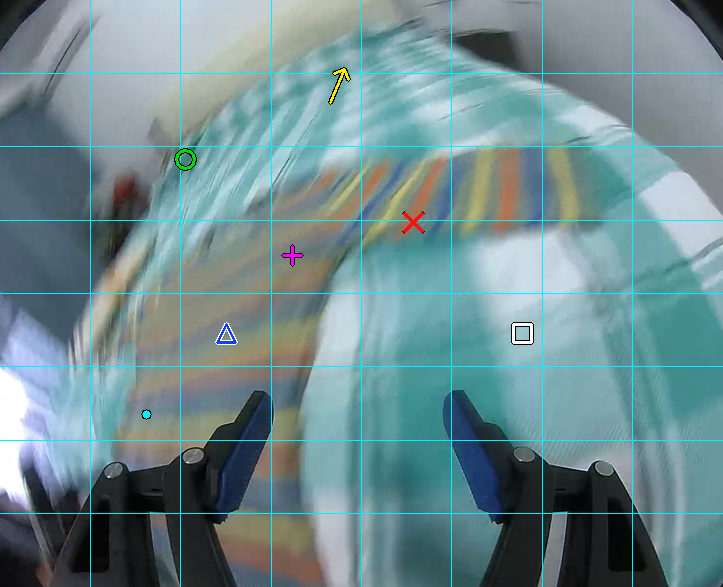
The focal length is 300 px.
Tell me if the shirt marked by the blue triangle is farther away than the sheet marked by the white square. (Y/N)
Y

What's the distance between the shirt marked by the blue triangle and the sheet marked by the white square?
around 29.0 cm

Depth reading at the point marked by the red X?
around 27.9 cm

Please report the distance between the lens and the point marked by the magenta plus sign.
around 33.0 cm

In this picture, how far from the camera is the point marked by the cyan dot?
around 30.3 cm

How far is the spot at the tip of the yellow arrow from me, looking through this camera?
around 108.7 cm

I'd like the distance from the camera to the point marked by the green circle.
around 136.4 cm

